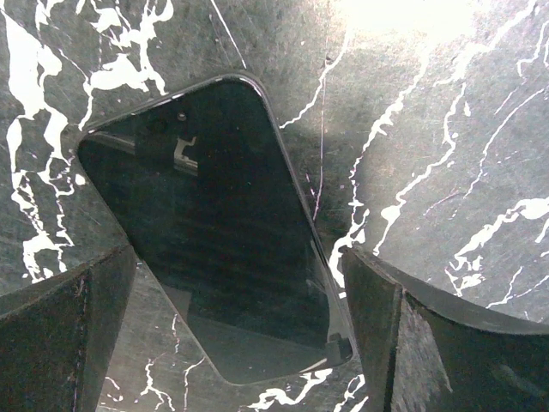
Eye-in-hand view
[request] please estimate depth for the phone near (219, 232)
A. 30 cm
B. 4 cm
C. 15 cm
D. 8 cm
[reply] C
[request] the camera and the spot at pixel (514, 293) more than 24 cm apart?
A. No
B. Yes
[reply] A
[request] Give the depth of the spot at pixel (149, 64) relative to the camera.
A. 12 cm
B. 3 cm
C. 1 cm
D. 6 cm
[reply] A
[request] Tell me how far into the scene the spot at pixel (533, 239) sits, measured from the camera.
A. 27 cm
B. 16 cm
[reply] B
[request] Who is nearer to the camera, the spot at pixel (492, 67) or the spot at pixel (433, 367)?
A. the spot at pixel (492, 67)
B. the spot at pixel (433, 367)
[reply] B
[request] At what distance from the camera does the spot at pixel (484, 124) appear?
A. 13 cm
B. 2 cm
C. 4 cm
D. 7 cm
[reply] A
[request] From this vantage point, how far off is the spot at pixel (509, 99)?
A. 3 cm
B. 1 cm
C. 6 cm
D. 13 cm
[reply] D
